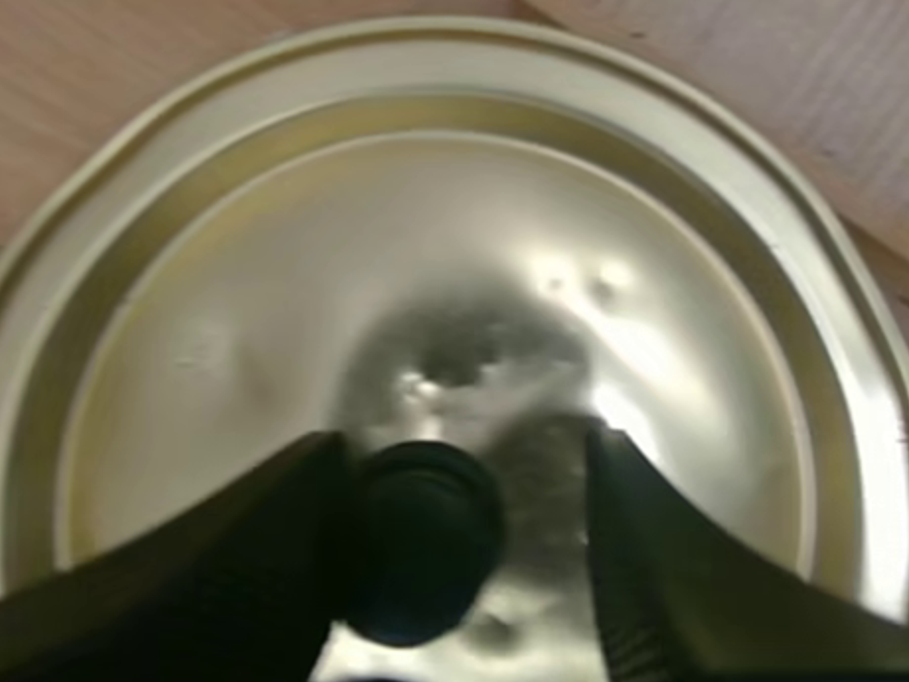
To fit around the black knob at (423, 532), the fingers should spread 2.4 centimetres.
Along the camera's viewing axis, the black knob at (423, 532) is 11.8 centimetres out.
